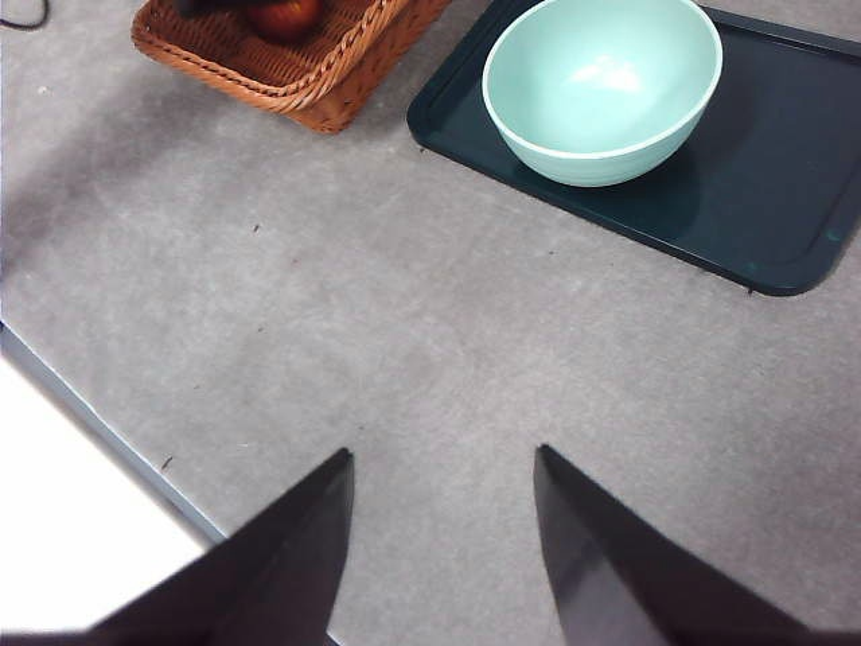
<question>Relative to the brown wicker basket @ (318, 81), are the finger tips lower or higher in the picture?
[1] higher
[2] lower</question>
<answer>[2]</answer>
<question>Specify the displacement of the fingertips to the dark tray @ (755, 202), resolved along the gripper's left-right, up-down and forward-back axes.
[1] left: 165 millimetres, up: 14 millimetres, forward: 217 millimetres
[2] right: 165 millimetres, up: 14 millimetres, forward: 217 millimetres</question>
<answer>[2]</answer>
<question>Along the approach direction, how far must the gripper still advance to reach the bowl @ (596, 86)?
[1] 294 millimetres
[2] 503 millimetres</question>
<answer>[1]</answer>
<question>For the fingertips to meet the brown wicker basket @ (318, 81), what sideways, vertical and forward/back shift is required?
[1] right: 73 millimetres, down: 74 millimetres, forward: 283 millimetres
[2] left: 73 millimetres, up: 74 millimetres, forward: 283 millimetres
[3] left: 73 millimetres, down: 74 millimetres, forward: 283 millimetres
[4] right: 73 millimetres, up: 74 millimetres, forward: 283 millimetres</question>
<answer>[2]</answer>
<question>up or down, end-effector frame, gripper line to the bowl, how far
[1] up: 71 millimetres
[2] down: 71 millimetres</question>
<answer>[1]</answer>
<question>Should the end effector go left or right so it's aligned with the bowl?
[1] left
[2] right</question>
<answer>[2]</answer>
